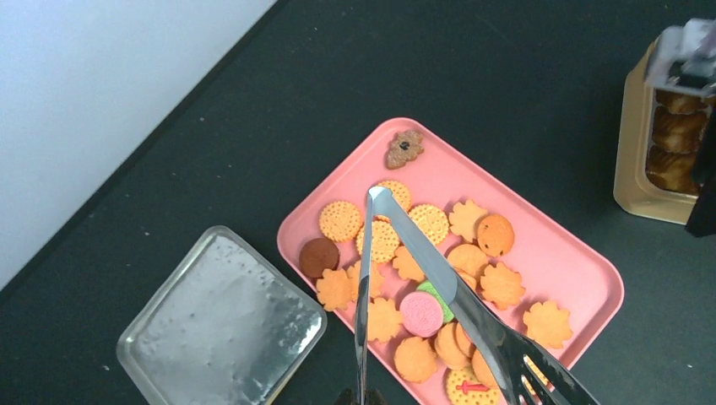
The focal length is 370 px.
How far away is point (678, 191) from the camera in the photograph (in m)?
0.354

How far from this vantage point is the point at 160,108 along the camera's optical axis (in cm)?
52.8

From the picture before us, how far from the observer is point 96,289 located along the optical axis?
0.450m

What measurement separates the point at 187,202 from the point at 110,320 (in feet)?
0.539

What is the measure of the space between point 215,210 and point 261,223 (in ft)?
0.216

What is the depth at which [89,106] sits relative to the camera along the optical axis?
1.485 ft

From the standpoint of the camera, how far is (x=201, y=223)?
0.454 metres

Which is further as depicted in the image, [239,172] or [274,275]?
[239,172]

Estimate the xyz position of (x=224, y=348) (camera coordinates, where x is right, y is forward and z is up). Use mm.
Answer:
(-147, 392, -154)

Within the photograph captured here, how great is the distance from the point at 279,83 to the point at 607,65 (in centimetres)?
41.0

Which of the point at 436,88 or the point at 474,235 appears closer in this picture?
the point at 474,235

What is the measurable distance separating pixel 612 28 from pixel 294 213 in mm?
445

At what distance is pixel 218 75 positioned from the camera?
1.747 ft

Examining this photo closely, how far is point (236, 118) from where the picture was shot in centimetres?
49.9

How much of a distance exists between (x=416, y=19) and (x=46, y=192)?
21.20 inches

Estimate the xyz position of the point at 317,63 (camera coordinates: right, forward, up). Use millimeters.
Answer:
(-60, 506, 196)

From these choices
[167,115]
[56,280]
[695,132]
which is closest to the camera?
[695,132]

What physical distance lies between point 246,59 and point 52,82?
0.231 m

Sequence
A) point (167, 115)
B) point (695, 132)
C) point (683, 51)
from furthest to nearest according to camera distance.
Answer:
point (167, 115) > point (695, 132) > point (683, 51)

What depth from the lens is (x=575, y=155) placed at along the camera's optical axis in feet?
1.309

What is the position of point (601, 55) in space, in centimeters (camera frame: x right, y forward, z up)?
(28.7, 43.3, 17.9)

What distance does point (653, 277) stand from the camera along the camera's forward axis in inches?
13.65

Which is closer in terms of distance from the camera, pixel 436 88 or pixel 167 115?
pixel 436 88
